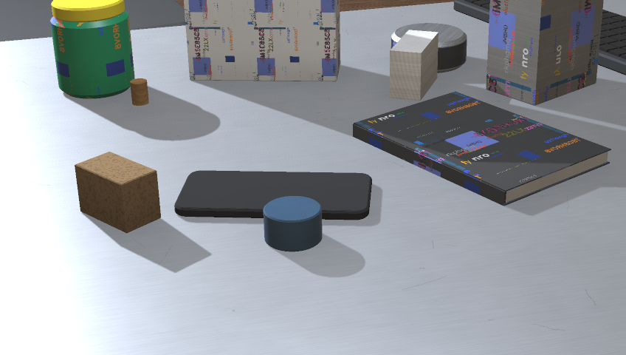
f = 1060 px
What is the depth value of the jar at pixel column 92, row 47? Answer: 1.101 meters.
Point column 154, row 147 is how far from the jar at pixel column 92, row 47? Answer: 0.164 meters.
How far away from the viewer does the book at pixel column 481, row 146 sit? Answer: 0.952 meters.
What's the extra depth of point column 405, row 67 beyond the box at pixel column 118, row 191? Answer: 0.258 meters.
